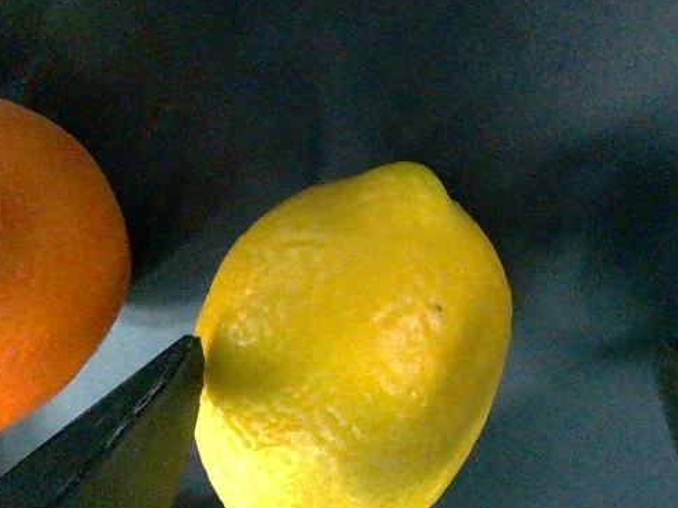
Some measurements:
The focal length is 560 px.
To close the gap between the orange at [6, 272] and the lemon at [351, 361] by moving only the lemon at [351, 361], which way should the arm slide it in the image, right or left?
left
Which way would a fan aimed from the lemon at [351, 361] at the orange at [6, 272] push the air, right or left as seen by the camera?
left
